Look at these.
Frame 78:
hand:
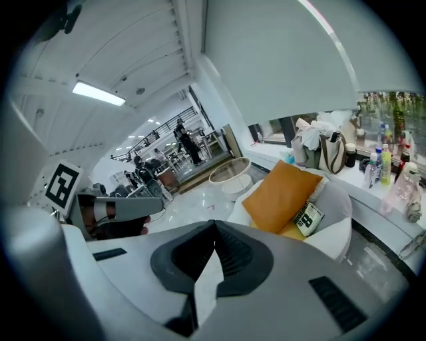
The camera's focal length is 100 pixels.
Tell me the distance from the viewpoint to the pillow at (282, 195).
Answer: around 0.59 m
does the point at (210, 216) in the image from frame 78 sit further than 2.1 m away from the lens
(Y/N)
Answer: N
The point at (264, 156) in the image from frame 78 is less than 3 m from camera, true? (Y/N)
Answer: Y
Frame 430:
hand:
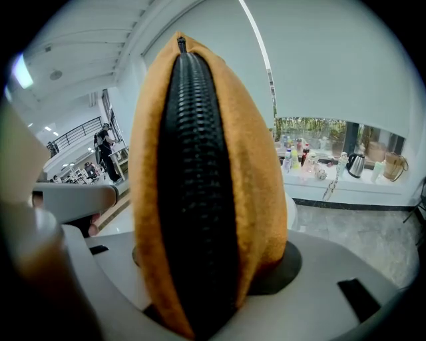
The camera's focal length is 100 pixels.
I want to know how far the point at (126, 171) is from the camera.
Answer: around 2.36 m
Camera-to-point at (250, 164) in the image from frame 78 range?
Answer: around 1.17 m
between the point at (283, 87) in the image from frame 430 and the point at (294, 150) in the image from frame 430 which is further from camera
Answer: the point at (294, 150) in the image from frame 430
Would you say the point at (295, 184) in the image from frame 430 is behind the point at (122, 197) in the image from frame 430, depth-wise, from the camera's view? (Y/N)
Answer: N
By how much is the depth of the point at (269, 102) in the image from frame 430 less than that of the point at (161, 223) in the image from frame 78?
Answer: 1.14 m
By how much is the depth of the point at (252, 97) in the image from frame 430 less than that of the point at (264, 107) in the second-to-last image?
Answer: 0.26 m
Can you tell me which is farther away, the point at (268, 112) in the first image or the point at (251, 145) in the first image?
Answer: the point at (251, 145) in the first image
